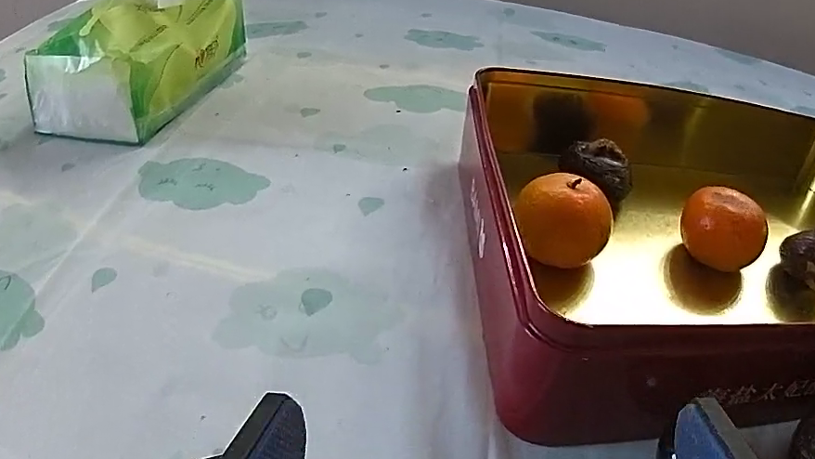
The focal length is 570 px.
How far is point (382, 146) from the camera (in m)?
0.30
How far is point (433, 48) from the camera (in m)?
0.43
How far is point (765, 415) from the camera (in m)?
0.18
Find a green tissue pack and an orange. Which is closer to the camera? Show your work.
Green tissue pack: at (142, 47), depth ≈ 25.6 cm
Orange: at (565, 219), depth ≈ 21.9 cm
Compare the depths: 21.9 < 25.6
Closer: orange
